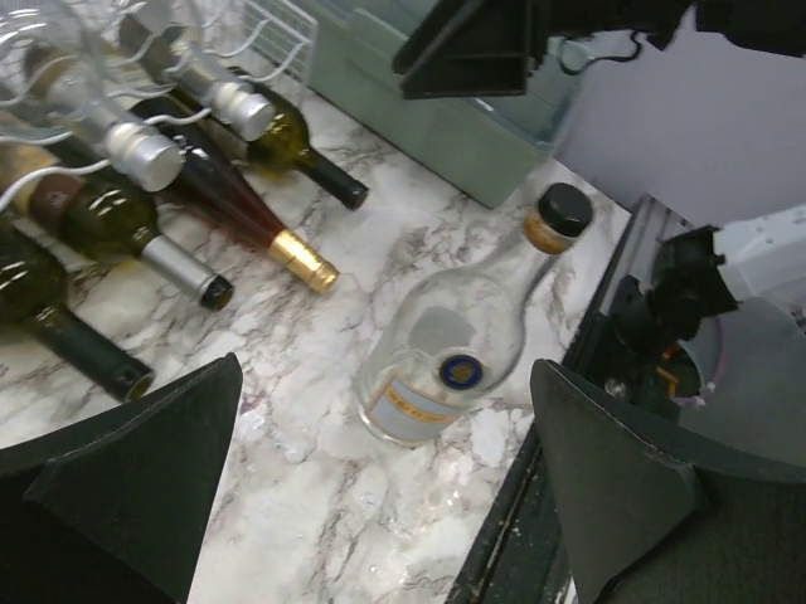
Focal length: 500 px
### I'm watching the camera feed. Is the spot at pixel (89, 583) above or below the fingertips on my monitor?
Below.

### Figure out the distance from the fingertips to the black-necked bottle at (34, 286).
288 mm.

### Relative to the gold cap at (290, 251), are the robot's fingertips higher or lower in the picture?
Lower.

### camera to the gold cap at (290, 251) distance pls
440 mm.

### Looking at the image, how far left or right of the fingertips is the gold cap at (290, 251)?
97 mm to the left.

